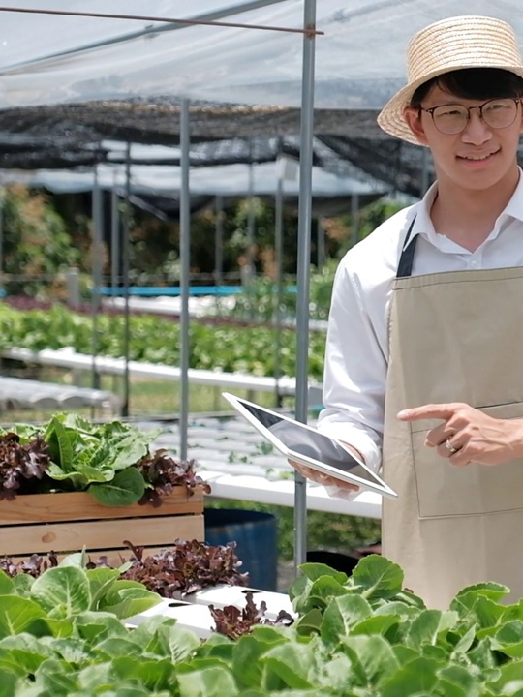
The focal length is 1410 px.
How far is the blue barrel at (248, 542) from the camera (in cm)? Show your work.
Edge pixels: (251, 510), (252, 588)
Real size ≈ 23.4 cm
Size in the image = √((252 − 251)² + (588 − 510)²) = 78 px
Distance = focal length × real size / size in the image = 1410 × 23.4 / 78 = 423.0 cm
